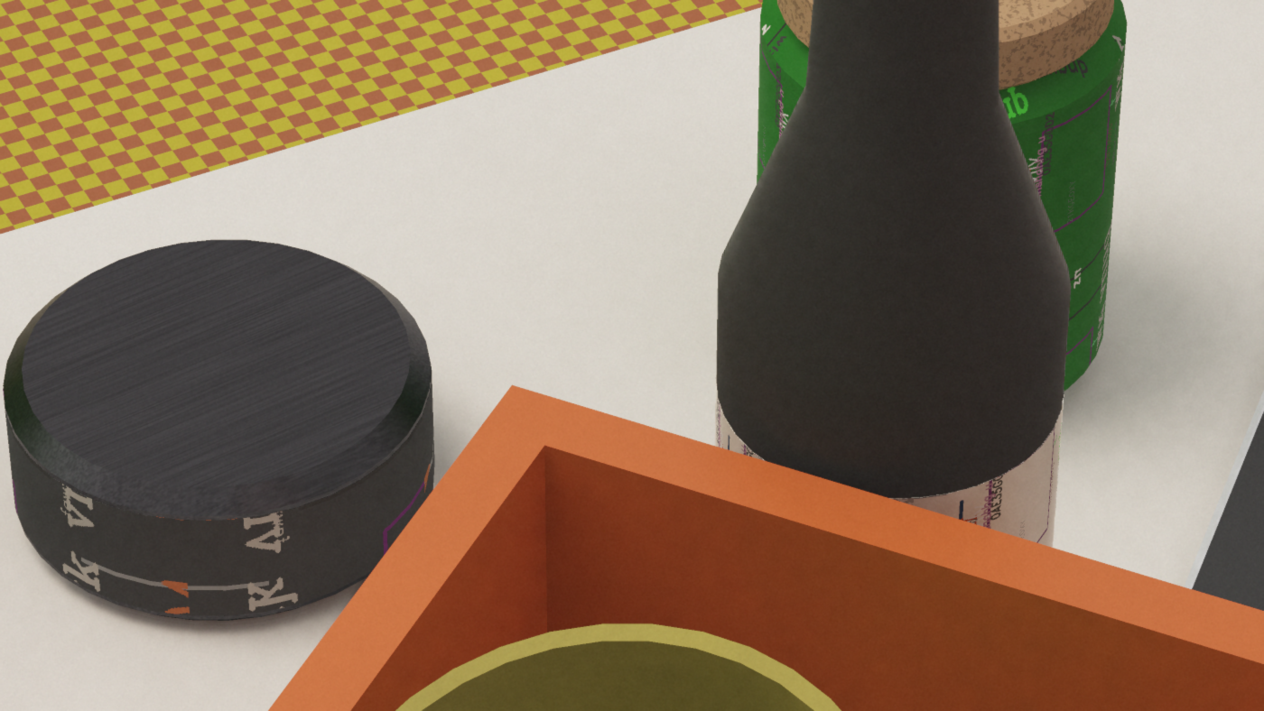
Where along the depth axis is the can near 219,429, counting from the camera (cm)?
approximately 99.3 centimetres
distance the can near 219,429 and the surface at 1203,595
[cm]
approximately 23.9 centimetres
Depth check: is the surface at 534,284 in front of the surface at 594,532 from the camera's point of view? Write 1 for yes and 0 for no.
0
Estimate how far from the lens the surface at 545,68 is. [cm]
approximately 242.4 centimetres
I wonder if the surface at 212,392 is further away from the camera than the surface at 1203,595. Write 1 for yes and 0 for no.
1
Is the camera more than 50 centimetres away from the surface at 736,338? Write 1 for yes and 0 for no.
1
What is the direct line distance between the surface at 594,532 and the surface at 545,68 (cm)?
approximately 156.7 centimetres
